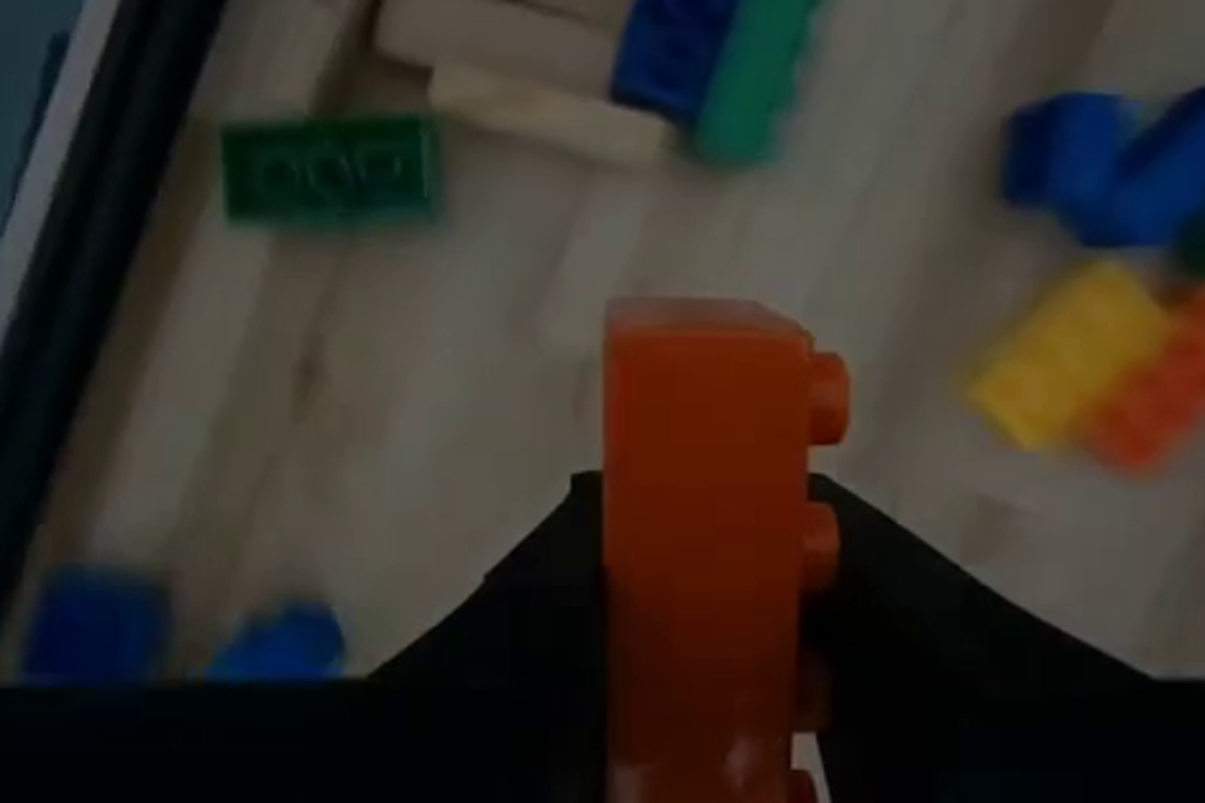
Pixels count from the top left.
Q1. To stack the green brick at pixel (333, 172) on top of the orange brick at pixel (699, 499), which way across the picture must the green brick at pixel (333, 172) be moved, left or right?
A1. right

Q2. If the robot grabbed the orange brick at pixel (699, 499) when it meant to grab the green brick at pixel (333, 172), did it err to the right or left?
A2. right

